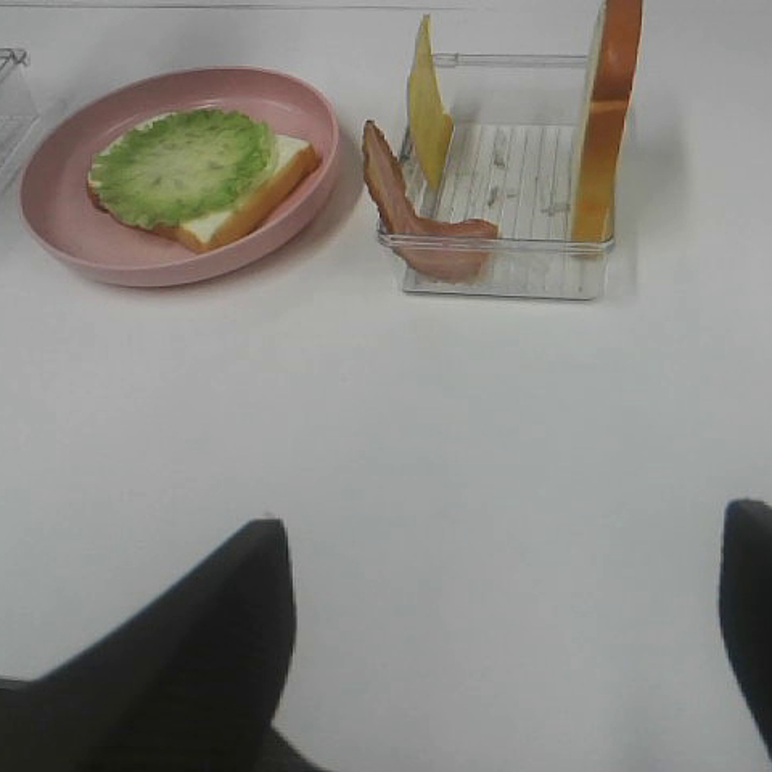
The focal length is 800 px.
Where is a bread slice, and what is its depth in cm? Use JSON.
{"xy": [209, 232], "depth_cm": 48.7}
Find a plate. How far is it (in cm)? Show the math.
Location: (113, 253)
Edges: (23, 217), (338, 138)
Apparent size = √((338 - 23)² + (217 - 138)²) = 325 px
True size ≈ 19.8 cm
Depth = focal length · true size / apparent size = 800 · 19.8 / 325 = 48.7 cm
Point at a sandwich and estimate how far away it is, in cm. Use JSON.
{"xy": [195, 177], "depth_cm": 51.2}
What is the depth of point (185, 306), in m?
0.482
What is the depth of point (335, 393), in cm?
43.6
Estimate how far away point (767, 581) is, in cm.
10.2
